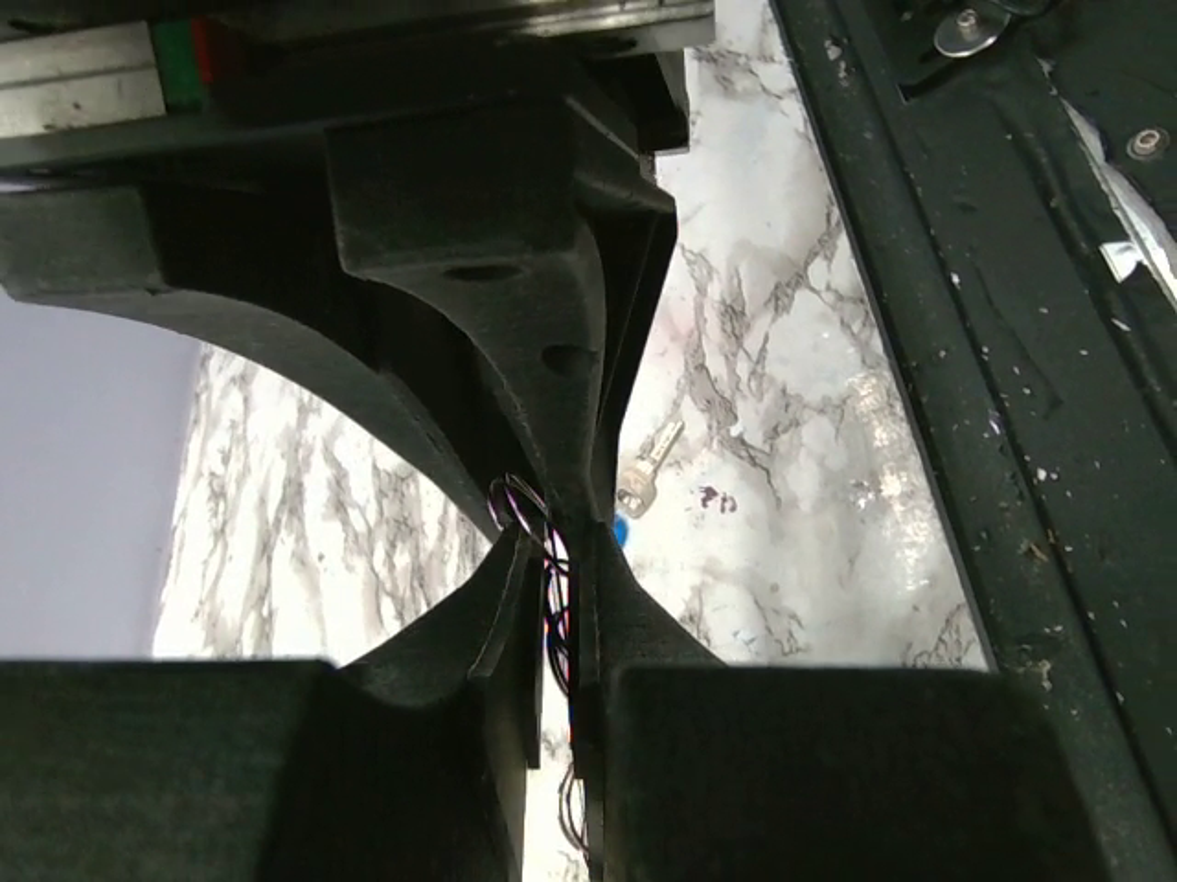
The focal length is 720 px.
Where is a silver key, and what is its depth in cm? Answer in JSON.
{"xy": [635, 486], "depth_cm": 36.4}
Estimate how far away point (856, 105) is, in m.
0.350
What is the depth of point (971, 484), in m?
0.270
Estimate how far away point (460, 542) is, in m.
0.437
